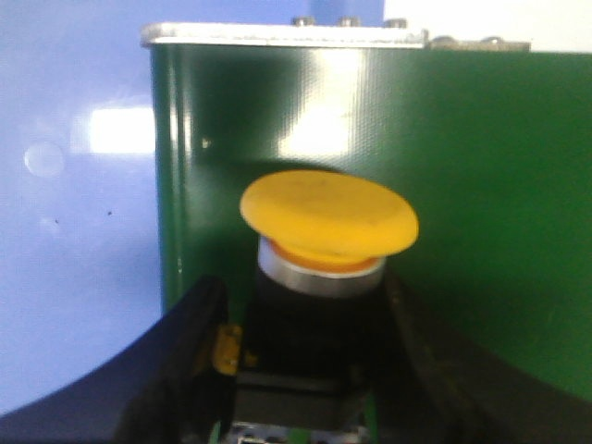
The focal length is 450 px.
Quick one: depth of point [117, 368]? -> The photo places point [117, 368] at a depth of 0.076 m.
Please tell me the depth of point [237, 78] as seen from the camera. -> The estimated depth of point [237, 78] from the camera is 0.126 m.
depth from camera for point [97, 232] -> The estimated depth of point [97, 232] from the camera is 0.189 m.
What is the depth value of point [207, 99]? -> From the lens, point [207, 99] is about 0.126 m away.
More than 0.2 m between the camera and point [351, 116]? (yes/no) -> no
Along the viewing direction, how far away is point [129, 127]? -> Relative to the camera, point [129, 127] sits at a depth of 0.184 m.
